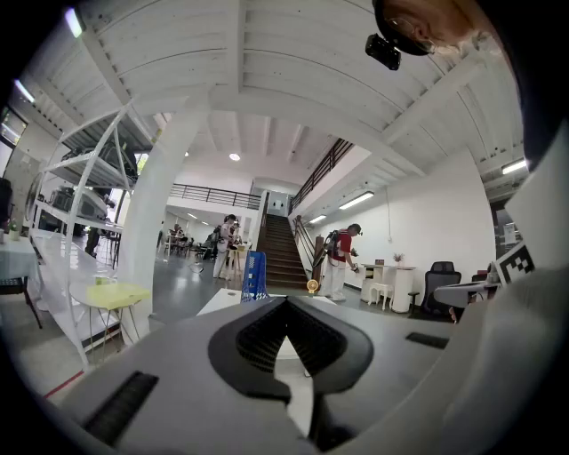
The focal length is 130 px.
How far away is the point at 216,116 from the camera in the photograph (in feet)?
15.339

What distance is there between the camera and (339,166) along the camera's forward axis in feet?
8.615

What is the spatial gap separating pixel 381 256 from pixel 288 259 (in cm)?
249.7

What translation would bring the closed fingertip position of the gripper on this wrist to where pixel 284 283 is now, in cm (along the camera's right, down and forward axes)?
(-3.2, 122.9, 288.4)

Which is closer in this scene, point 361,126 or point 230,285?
point 361,126

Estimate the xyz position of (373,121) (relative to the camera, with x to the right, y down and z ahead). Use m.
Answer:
(1.213, -1.466, 1.338)

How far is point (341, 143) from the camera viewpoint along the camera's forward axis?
2833 mm

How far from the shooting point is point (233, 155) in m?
6.018

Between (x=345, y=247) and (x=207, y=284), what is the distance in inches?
108.20

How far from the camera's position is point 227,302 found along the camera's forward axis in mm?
660

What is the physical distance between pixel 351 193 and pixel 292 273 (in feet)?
8.899

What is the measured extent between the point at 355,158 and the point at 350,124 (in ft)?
2.737

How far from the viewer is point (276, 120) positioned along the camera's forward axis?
16.574 ft

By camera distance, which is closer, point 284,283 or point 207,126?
point 284,283

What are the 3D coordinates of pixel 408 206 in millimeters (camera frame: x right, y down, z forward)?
(2473, -435, 2107)

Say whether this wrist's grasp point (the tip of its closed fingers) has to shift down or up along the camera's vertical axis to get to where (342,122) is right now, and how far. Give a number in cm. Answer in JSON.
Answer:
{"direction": "up", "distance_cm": 140.5}

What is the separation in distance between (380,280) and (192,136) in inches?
145.13

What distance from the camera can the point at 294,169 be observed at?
26.050ft

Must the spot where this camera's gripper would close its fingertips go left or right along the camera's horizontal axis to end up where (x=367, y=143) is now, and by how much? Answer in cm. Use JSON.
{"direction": "right", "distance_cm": 114.6}

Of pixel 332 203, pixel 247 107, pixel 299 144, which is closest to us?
pixel 247 107

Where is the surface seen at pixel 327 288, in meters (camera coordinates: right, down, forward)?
(0.882, 1.251, 2.575)

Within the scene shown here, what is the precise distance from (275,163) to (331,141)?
3.541 metres

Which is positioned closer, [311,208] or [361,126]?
[361,126]

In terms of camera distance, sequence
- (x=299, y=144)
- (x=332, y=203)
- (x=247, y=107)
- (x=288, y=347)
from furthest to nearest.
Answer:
1. (x=299, y=144)
2. (x=332, y=203)
3. (x=247, y=107)
4. (x=288, y=347)

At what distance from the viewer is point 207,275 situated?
2926 millimetres

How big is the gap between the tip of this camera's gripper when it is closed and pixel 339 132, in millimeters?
2011

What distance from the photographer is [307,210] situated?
15.358 feet
